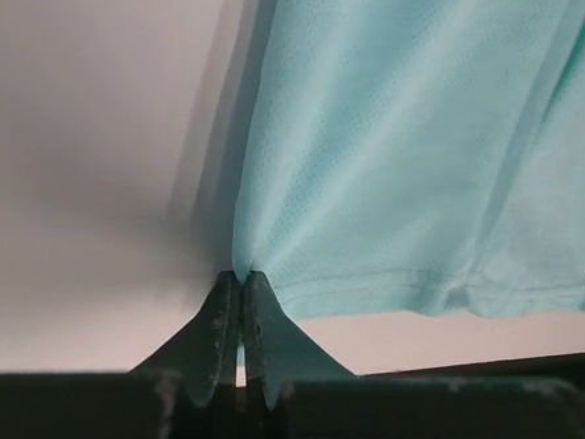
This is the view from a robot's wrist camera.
Can you measure the cloth seen at <442, 112> to the spot at pixel <336, 8> in m? Tell me briefly.
I'd say 0.054 meters.
i need the depth for the spot at pixel <535, 142>
[m] Tell me briefly.
Looks like 0.188 meters.
What distance separates the spot at pixel <284, 264> from the spot at pixel <535, 142> in m? Tell me briefly.
0.101 meters
